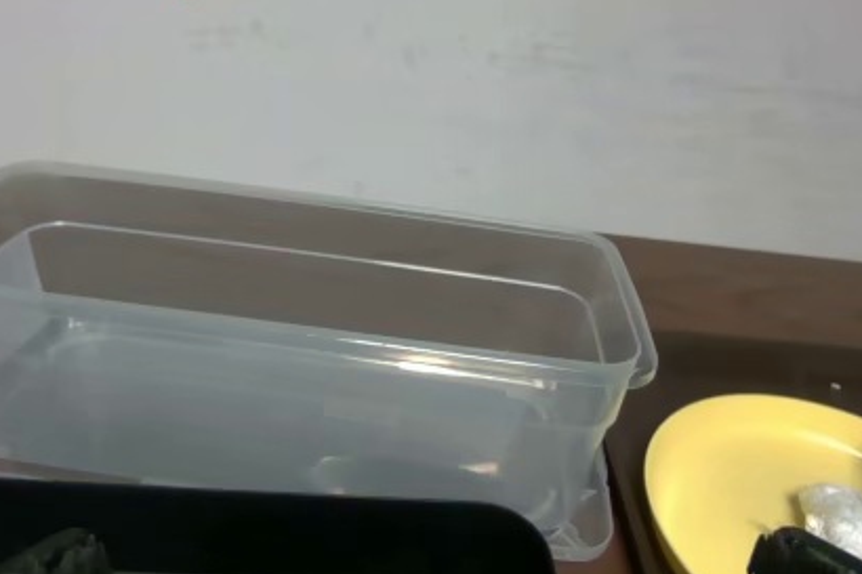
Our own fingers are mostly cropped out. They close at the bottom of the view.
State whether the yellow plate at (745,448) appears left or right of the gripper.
For the yellow plate at (745,448), it's right.
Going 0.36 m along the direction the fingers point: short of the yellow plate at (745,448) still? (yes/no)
No.
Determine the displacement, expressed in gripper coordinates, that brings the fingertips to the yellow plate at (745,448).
Move 0.169 m to the right, 0.148 m down and 0.228 m forward.
